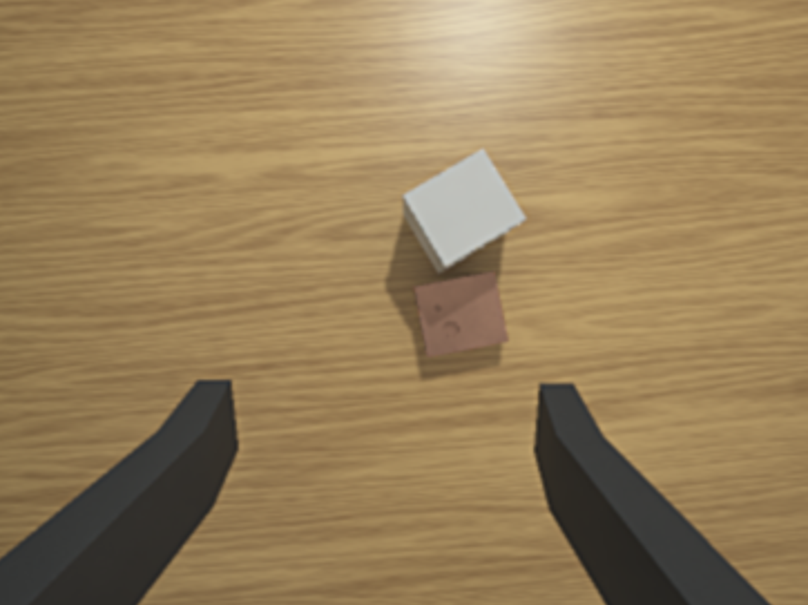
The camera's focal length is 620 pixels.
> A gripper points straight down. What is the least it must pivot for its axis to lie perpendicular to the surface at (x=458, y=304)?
~0°.
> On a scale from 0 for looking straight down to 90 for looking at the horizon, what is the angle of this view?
~0°.
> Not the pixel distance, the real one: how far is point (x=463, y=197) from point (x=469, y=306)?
~9cm.
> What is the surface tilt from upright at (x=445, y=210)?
~90°.
